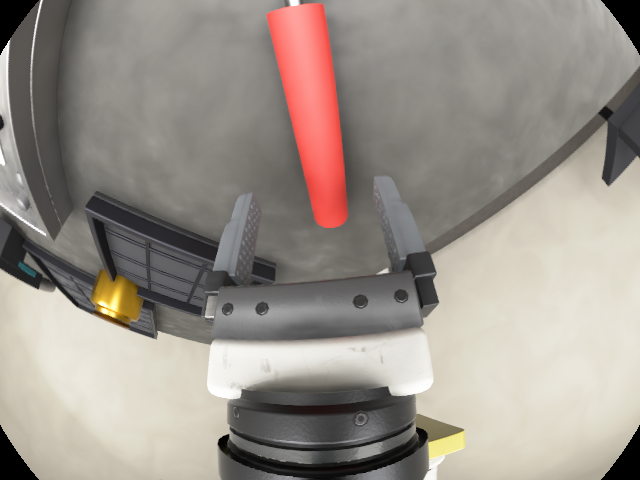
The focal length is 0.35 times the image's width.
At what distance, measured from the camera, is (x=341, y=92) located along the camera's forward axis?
0.353 feet

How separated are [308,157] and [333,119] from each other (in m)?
0.03

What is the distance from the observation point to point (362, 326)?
0.200ft

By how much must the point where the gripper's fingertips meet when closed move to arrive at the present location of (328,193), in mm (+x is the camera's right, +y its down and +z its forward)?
(9, -2, 9)

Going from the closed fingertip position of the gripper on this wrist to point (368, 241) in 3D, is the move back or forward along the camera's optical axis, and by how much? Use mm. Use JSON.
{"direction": "forward", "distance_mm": 95}

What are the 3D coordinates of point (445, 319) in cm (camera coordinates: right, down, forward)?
(90.8, 57.5, 136.6)

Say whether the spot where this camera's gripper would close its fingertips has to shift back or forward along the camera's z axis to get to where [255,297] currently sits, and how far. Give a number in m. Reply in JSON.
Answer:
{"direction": "back", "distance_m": 0.056}

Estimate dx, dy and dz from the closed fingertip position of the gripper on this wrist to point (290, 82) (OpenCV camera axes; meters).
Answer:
(-0.010, -0.045, -0.044)

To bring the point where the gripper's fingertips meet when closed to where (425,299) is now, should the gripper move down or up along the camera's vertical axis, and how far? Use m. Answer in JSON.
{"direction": "down", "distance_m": 0.049}

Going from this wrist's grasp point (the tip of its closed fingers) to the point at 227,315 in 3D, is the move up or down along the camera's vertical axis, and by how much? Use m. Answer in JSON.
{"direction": "down", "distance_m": 0.053}

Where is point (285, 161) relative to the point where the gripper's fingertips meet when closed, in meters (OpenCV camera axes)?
(-0.020, -0.027, 0.018)

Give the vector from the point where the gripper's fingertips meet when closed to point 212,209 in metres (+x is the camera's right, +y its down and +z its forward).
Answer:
(-0.090, 0.001, 0.049)

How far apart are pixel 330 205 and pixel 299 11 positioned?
0.11 metres

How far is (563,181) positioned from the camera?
2.710ft

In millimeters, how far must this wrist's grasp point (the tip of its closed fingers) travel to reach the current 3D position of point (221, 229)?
116

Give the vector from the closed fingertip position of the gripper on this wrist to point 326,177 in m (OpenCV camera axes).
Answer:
(0.007, -0.010, -0.001)

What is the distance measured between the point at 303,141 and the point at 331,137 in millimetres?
15

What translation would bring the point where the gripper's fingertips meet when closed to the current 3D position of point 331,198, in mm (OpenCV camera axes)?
(11, 0, 13)

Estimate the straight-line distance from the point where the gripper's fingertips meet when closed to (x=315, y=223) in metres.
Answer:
0.07

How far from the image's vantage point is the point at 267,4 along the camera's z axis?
6.3 cm
